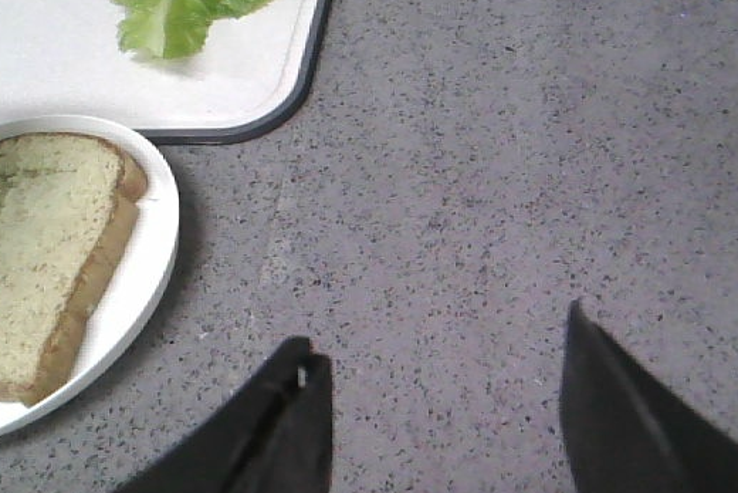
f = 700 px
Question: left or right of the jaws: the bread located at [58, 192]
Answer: Easy: left.

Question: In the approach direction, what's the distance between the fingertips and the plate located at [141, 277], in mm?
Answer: 199 mm ahead.

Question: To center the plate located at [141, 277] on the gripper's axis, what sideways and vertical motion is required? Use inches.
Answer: Aligning the claw with the plate located at [141, 277] in the end effector's frame takes 5.5 in to the left and 3.3 in down.

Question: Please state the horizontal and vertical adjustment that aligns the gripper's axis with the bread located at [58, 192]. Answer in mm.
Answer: Move the gripper 189 mm to the left and 53 mm down.

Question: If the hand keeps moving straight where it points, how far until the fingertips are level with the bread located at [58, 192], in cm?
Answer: Still 22.9 cm.

